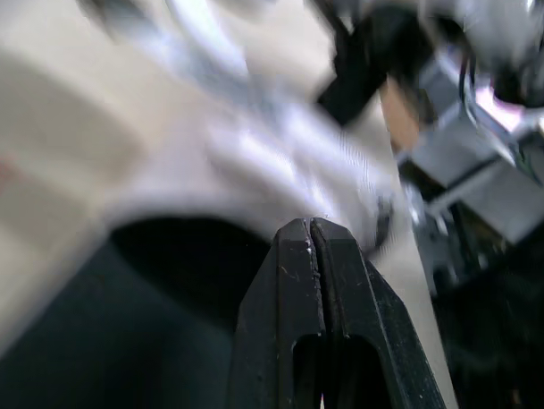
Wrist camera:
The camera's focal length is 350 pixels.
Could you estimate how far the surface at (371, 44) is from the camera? 21.1 centimetres or so.
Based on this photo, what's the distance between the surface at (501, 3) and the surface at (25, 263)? Looks like 21.6 centimetres.
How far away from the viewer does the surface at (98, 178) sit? The depth is 14.0 centimetres.
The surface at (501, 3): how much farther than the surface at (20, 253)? The surface at (501, 3) sits 4.6 centimetres further back.
